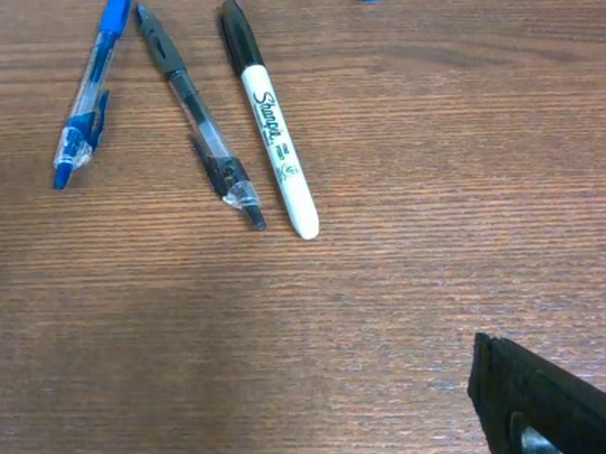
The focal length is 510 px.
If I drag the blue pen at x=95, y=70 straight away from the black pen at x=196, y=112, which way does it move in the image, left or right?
left

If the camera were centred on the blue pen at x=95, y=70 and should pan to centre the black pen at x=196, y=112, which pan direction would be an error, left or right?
left

